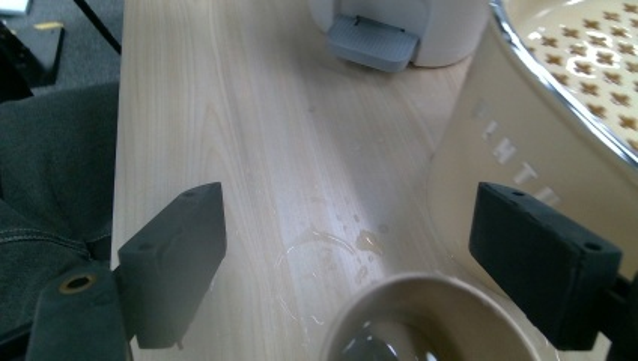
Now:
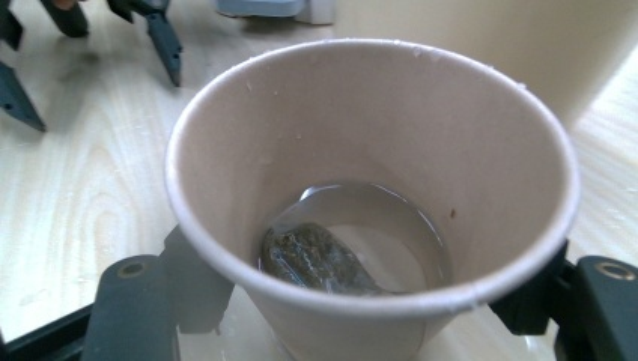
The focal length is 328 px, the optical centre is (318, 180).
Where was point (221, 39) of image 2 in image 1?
[323, 73]
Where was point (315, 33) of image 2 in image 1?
[416, 79]
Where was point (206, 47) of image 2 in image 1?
[309, 83]
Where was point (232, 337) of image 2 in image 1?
out of view
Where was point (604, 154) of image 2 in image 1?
out of view
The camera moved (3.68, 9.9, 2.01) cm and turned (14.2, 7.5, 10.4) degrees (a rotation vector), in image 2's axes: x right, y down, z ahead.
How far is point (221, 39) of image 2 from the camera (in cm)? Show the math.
Same point in image 1: (323, 73)
Lens distortion: small
Without the rotation = (323, 73) rotated by (-14.2, -7.5, -10.4) degrees = (269, 162)
Disparity in y = 162 - 39 = 123 px
Pixels from centre = 162 - 180 = -18 px
Depth = (focal length · move down - pixels from centre · move ahead) / disparity = (328 · 9.9 - (-18) · 2.01) / 123 = (3247.2 - (-36.18)) / 123 = 3283.38 / 123 = 26.7 cm
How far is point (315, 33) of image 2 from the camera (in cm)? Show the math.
Same point in image 1: (416, 79)
Lens distortion: small
Without the rotation = (416, 79) rotated by (-14.2, -7.5, -10.4) degrees = (356, 154)
Disparity in y = 154 - 33 = 121 px
Pixels from centre = 154 - 180 = -26 px
Depth = (focal length · move down - pixels from centre · move ahead) / disparity = (328 · 9.9 - (-26) · 2.01) / 121 = (3247.2 - (-52.26)) / 121 = 3299.46 / 121 = 27.3 cm
